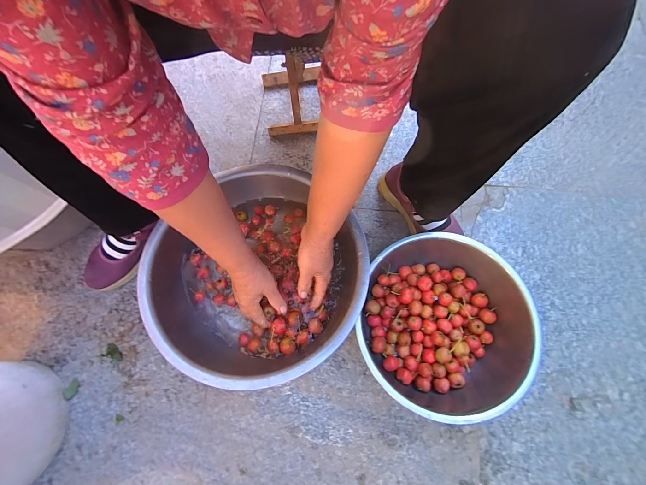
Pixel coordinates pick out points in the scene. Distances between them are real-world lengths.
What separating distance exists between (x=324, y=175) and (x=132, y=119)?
209 mm

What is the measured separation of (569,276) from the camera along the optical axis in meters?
0.608

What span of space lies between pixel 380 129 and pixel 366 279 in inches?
9.76

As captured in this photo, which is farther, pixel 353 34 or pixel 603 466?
pixel 603 466

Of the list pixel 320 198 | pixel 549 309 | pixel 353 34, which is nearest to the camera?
pixel 353 34

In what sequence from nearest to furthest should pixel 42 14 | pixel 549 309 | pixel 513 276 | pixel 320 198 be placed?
1. pixel 42 14
2. pixel 320 198
3. pixel 513 276
4. pixel 549 309

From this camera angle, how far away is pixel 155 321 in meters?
0.447

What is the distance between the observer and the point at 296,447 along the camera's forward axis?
49.3 cm

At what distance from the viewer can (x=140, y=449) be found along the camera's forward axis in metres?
0.491

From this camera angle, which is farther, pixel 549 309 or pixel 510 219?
pixel 510 219

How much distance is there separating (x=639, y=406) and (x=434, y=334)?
1.421 feet

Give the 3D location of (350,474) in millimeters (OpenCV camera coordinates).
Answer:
(49, 407, 481)

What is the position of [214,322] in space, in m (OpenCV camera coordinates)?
(-0.212, 0.156, 0.538)

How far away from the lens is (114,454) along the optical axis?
49.0 cm

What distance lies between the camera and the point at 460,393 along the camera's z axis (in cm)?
50.0

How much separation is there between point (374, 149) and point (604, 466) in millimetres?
709

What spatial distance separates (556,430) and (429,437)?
0.240m

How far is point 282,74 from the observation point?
0.724 m

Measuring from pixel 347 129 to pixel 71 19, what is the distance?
234mm

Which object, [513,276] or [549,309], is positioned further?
[549,309]

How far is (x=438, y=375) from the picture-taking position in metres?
0.490

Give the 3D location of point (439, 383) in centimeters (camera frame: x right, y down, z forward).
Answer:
(20.9, 25.3, 49.3)

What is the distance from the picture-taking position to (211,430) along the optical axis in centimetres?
50.0
